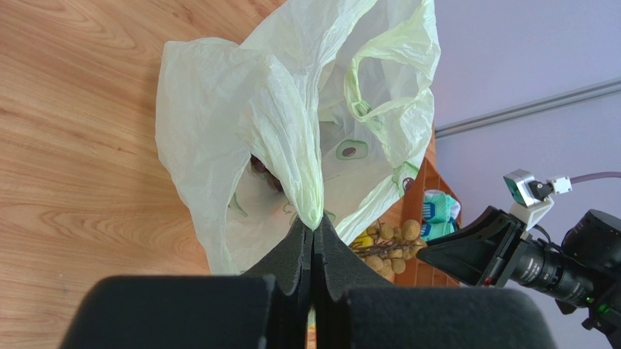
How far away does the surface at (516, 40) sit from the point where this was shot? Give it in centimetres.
70.7 centimeters.

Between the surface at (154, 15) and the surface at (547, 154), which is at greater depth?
The surface at (547, 154).

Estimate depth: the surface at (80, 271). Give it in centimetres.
29.1 centimeters.

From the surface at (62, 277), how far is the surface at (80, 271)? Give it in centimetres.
1.3 centimeters.

